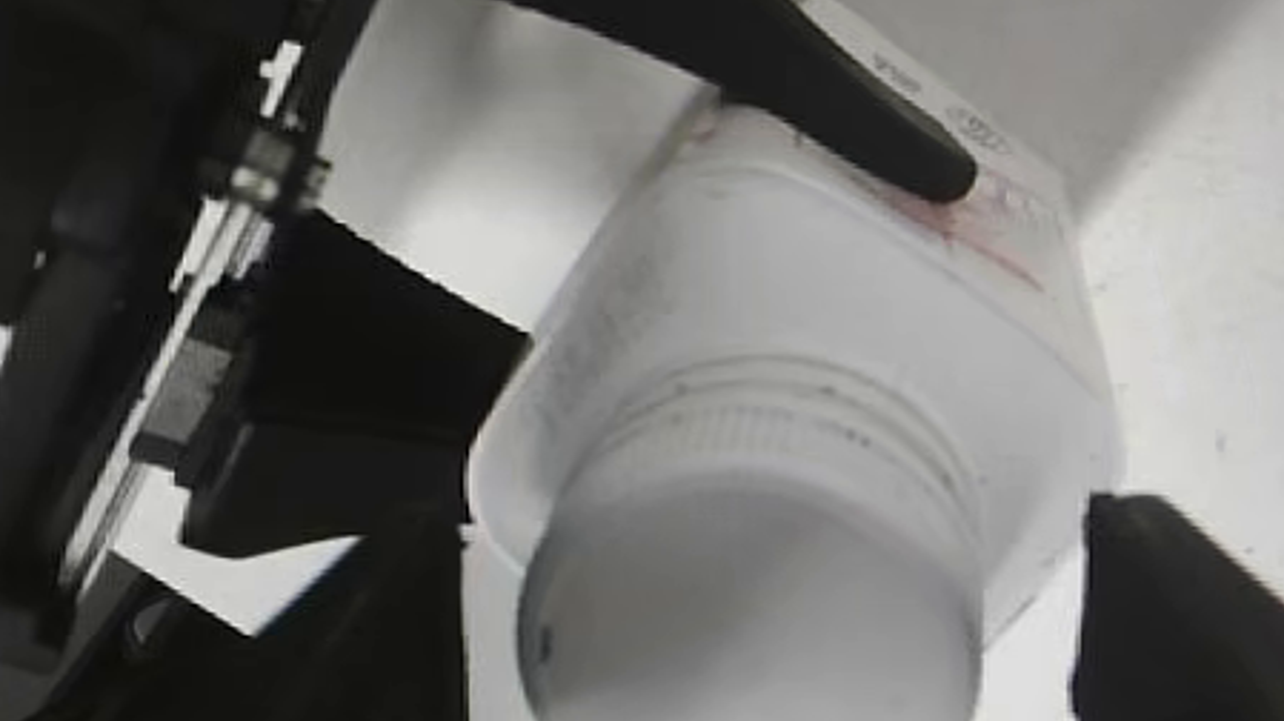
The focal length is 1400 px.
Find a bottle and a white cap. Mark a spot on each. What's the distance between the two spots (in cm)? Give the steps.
Bottle: at (796, 444), depth ≈ 11.2 cm
White cap: at (753, 602), depth ≈ 11.0 cm
Offset across the image ≈ 1.3 cm
Depth offset = 11.2 − 11.0 = 0.2 cm
Total distance = √(offset across the image² + depth offset²) = √(1.3² + 0.2²) = 1.3 cm
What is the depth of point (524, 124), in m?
0.23
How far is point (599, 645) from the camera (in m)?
0.11
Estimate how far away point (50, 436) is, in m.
0.15
